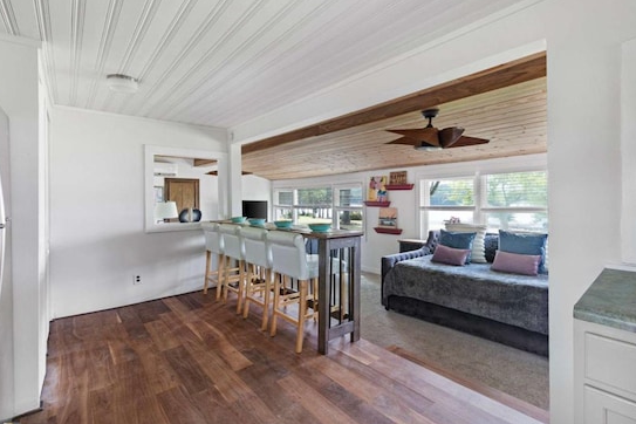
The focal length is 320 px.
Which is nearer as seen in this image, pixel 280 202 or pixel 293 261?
pixel 293 261

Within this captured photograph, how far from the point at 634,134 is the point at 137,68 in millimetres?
3043

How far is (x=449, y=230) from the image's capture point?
193 inches

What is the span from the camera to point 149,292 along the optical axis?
13.2 feet

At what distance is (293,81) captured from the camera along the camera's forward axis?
8.63 ft

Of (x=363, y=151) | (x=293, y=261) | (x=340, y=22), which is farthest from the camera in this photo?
(x=363, y=151)

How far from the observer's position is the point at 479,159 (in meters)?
4.87

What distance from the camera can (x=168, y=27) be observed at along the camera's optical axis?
1.81m

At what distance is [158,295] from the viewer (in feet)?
13.4

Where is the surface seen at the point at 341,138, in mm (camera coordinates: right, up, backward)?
(347, 1090, -4634)

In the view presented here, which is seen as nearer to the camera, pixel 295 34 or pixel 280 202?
pixel 295 34

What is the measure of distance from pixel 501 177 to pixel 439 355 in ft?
9.89

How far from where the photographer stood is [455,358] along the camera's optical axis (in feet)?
9.93

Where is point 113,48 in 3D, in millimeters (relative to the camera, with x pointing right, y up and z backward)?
(-1366, 1092, -2074)

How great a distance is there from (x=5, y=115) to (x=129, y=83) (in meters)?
0.94

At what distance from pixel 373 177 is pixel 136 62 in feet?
16.0

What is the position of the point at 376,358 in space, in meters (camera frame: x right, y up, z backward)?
(0.47, -1.17, -2.59)

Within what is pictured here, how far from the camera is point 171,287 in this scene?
13.7 ft

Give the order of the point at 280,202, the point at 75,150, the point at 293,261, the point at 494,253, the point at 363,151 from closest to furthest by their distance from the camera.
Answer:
the point at 293,261, the point at 75,150, the point at 494,253, the point at 363,151, the point at 280,202

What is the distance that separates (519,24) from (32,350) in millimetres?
3370

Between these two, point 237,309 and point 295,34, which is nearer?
point 295,34

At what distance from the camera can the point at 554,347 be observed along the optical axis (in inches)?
61.1

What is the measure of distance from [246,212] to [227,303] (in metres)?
4.10
